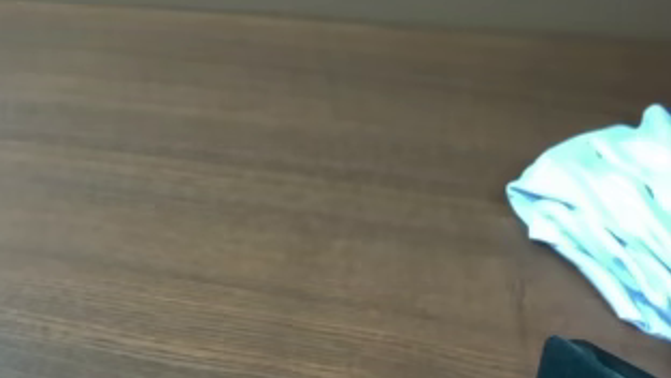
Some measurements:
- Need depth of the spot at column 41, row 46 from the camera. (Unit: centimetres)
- 54.3 centimetres
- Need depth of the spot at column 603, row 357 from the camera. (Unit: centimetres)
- 9.2 centimetres
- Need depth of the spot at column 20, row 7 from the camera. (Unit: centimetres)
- 59.9 centimetres
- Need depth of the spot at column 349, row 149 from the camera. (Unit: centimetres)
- 45.5 centimetres
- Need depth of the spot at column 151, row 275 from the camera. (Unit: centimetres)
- 35.0 centimetres
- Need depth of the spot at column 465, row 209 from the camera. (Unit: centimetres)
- 41.6 centimetres
